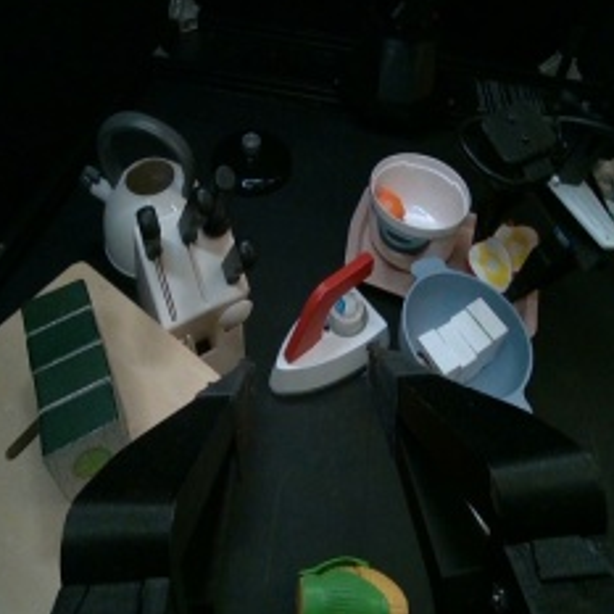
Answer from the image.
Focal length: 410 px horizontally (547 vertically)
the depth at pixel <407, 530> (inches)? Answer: 13.1 in
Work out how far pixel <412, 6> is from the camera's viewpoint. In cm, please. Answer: 56.8 cm
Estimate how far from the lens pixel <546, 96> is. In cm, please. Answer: 71.6 cm
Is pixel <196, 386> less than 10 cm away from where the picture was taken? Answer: No
